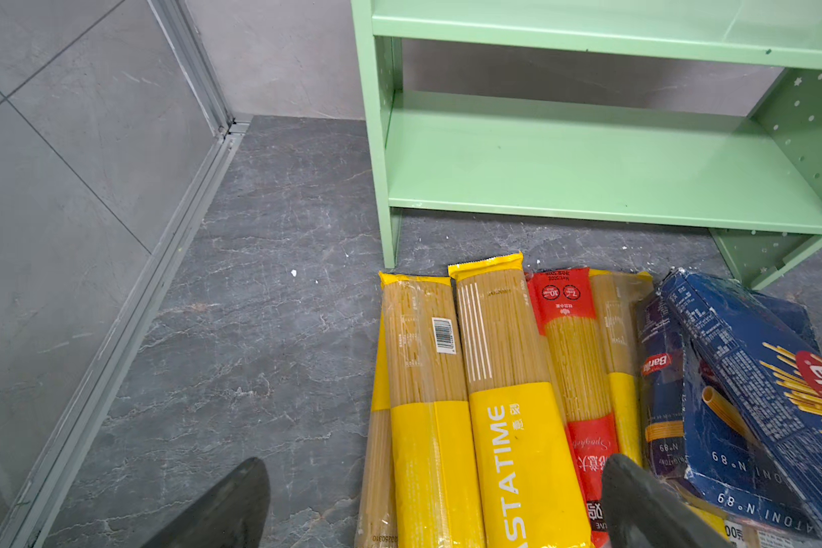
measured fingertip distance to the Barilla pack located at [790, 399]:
30.1 centimetres
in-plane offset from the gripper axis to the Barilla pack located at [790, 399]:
right by 25.9 centimetres, down by 8.9 centimetres
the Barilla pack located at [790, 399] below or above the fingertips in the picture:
above
